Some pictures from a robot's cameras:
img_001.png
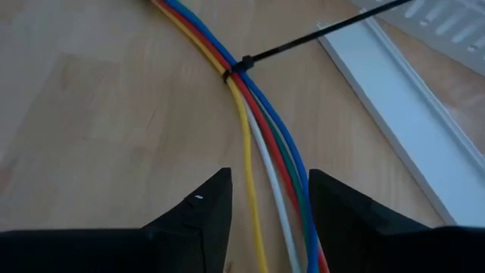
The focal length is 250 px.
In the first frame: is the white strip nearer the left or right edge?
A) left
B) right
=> B)
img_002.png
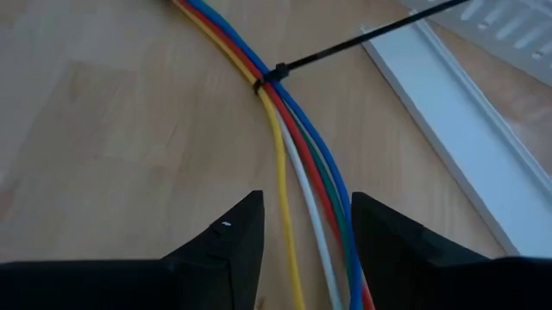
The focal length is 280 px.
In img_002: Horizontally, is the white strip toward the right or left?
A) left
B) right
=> B)
